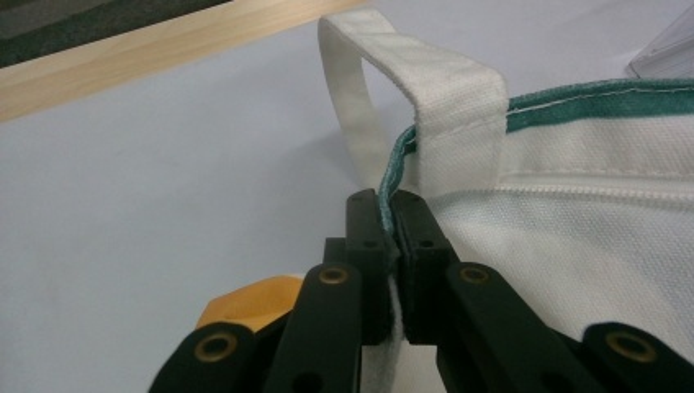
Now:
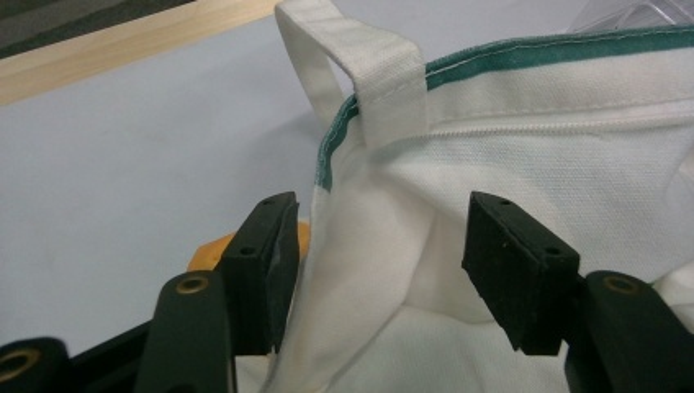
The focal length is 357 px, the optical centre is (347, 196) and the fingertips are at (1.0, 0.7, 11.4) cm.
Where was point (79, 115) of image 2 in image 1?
[91, 131]
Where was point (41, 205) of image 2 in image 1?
[47, 233]
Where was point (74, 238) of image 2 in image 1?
[80, 272]
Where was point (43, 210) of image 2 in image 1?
[48, 239]
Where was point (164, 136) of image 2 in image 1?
[179, 157]
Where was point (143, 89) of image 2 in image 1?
[160, 103]
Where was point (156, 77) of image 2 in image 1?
[175, 91]
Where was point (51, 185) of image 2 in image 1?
[58, 211]
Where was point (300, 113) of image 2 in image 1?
[326, 133]
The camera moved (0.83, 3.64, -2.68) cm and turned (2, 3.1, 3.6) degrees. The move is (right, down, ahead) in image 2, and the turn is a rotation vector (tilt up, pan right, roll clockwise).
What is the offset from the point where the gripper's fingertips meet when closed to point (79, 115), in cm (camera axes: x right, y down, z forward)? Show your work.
Same point in image 1: (91, 131)
Lens distortion: small
With the camera's turn undone = (91, 131) rotated by (-2, -3.1, -3.6) degrees = (59, 159)
Parallax in y = 159 - 115 = 44 px
Pixels from centre = 159 - 196 = -37 px
Depth = (focal length * move down - pixels from centre * move ahead) / parallax = (357 * 3.64 - (-37) * (-2.68)) / 44 = (1299.48 - 99.16) / 44 = 1200.32 / 44 = 27.3 cm
Right of the camera ~ -20.8 cm
Down from the camera ~ -6.3 cm
Offset = (right, down, depth) - fingertips = (-20.8, -6.3, 27.3) - (1.0, 0.7, 11.4) = (-21.8, -7.0, 15.9) cm
If I closed now, would that point be between the fingertips? no
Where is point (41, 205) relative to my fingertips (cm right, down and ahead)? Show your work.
Same point in image 1: (47, 233)
Lens distortion: small
With the camera's turn undone = (47, 233) rotated by (-2, -3.1, -3.6) degrees = (14, 268)
Parallax in y = 268 - 205 = 63 px
Pixels from centre = 268 - 196 = 72 px
Depth = (focal length * move down - pixels from centre * move ahead) / parallax = (357 * 3.64 - 72 * (-2.68)) / 63 = (1299.48 - (-192.96)) / 63 = 1492.44 / 63 = 23.7 cm
Right of the camera ~ -20.6 cm
Down from the camera ~ 0.6 cm
Offset = (right, down, depth) - fingertips = (-20.6, 0.6, 23.7) - (1.0, 0.7, 11.4) = (-21.6, -0.1, 12.3) cm
If I closed now, would that point be between the fingertips? no
